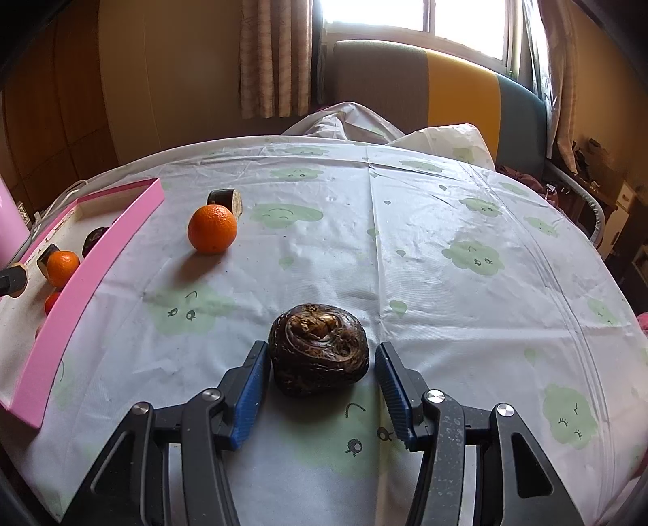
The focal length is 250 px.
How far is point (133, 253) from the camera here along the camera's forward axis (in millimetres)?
185

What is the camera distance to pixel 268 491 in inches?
2.93

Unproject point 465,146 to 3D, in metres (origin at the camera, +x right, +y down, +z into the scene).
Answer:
(0.344, -0.328, 0.460)

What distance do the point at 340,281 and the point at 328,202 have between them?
11.0cm

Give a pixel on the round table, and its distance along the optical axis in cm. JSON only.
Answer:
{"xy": [446, 227], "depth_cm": 21.6}

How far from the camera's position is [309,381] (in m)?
0.099

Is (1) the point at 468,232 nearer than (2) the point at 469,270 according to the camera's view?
No

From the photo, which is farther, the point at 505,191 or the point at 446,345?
the point at 505,191

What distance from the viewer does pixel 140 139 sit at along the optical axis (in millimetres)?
1062

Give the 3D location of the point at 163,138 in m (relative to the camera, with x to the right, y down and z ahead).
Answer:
(-0.946, -0.856, 1.075)

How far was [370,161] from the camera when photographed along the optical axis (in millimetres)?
328

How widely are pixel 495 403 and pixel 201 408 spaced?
5.50 inches

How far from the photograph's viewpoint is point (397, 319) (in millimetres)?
142

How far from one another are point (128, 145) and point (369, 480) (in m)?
1.905

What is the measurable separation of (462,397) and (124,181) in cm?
53.6

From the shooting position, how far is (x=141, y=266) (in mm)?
172

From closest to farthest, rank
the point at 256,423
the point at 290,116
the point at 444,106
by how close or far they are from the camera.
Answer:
the point at 256,423 → the point at 444,106 → the point at 290,116

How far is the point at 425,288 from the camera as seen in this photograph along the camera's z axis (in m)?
0.159
